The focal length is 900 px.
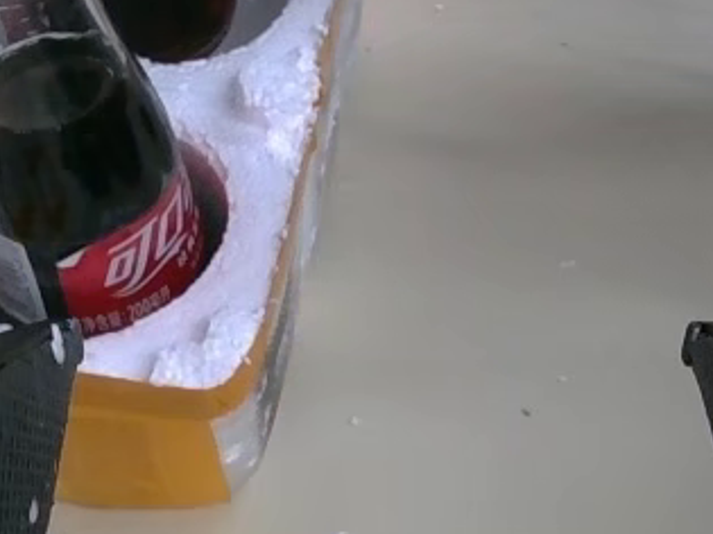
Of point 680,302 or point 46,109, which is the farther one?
point 680,302

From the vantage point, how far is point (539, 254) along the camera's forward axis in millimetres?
317

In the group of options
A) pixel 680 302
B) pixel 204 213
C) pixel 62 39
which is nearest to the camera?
pixel 62 39

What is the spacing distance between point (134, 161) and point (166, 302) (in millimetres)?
39

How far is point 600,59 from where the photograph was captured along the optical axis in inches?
14.93

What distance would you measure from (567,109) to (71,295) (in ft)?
0.772

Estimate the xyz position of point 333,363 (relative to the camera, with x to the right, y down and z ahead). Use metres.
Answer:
(-0.008, 0.031, 0.289)

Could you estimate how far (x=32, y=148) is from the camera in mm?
166

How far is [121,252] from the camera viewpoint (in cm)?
18.6

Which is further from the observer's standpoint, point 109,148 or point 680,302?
point 680,302

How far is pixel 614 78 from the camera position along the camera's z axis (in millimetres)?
373

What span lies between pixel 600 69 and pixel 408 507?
209 mm

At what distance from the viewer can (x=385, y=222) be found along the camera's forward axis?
12.66 inches

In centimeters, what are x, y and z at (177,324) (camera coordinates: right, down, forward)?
(-3.9, 1.3, 19.2)

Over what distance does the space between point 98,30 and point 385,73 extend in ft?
0.703

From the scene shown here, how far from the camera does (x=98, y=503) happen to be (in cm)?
25.3

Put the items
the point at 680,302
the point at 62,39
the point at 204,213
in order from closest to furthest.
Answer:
the point at 62,39 < the point at 204,213 < the point at 680,302

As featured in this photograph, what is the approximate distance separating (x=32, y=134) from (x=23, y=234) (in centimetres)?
2.3

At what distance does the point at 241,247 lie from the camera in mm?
205

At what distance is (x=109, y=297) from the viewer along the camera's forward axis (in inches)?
7.59

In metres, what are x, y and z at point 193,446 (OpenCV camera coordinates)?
(-0.039, 0.043, 0.210)

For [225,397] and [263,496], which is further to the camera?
[263,496]

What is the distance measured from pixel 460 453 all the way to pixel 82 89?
0.536 ft
